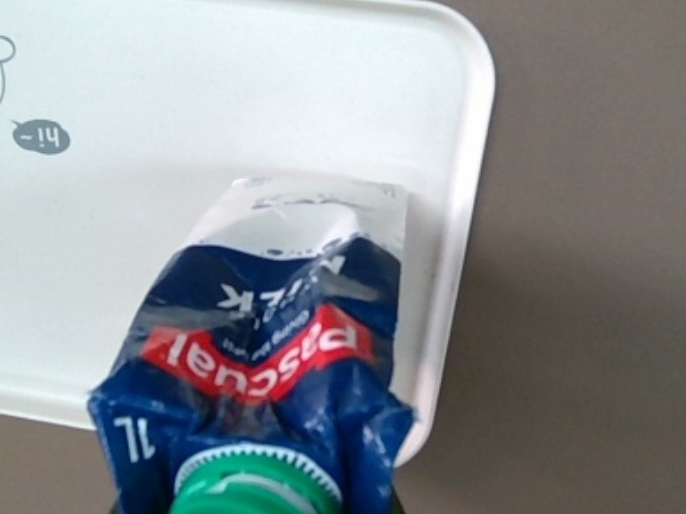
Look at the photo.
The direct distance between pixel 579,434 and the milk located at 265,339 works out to 260mm.
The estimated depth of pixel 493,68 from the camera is 304mm.
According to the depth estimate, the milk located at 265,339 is 126mm from the camera.
